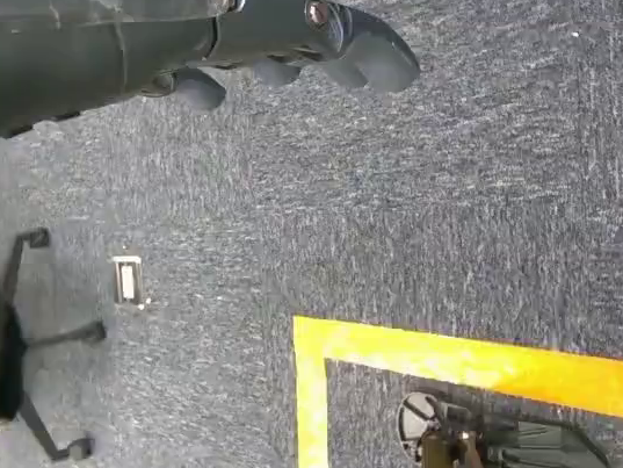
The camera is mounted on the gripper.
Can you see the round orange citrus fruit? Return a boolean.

false

